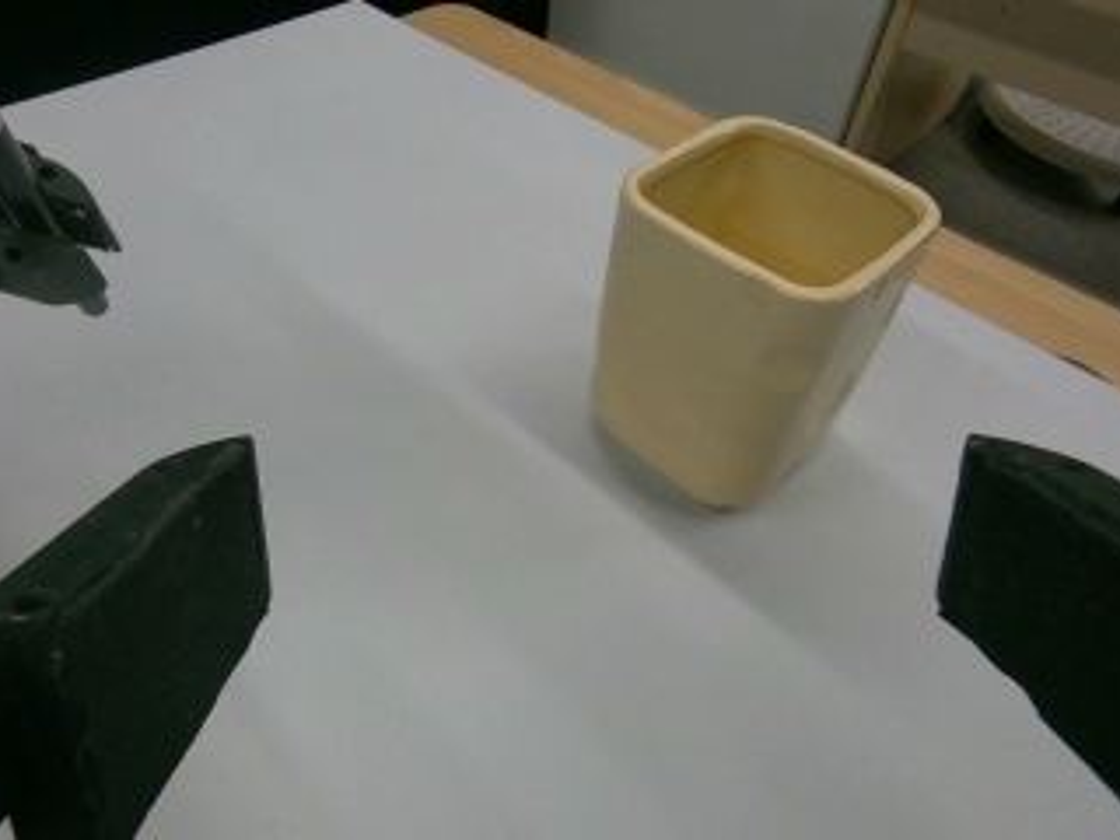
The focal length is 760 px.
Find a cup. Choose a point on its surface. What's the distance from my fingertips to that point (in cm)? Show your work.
Where the fingertips would meet: at (597, 477), depth ≈ 11.2 cm
Cup: at (771, 232), depth ≈ 28.8 cm
Forward = object depth - fingertip depth = 28.8 - 11.2 = 17.6 cm
Right of the fingertips ≈ 8.1 cm
Down from the fingertips ≈ -8.0 cm
Total distance = sqrt(forward^2 + right^2 + down^2) = sqrt(17.6^2 + 8.1^2 + (-8.0)^2) = 21.0 cm
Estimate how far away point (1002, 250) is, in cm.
147.0
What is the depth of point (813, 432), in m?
0.275
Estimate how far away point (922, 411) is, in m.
0.328
